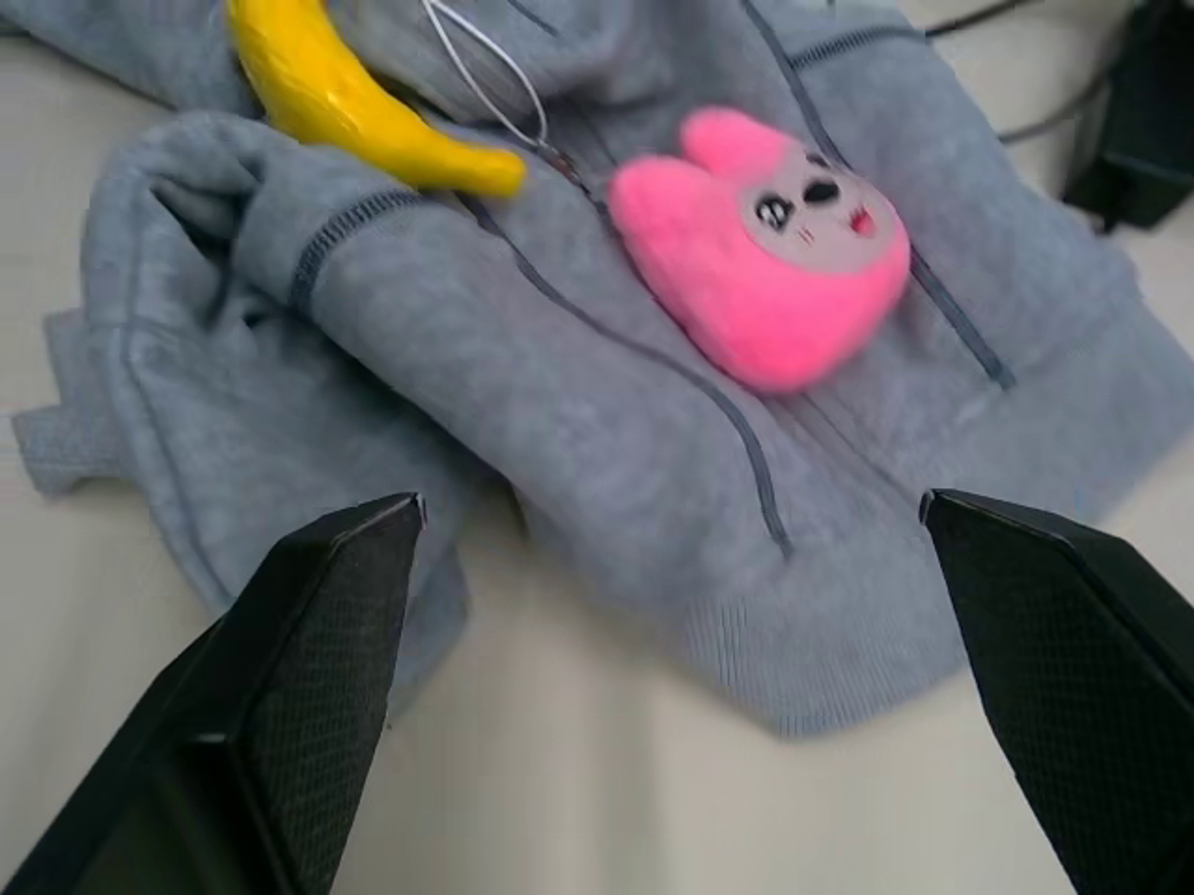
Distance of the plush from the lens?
219 millimetres

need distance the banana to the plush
136 millimetres

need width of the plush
92 millimetres

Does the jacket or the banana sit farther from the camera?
the banana

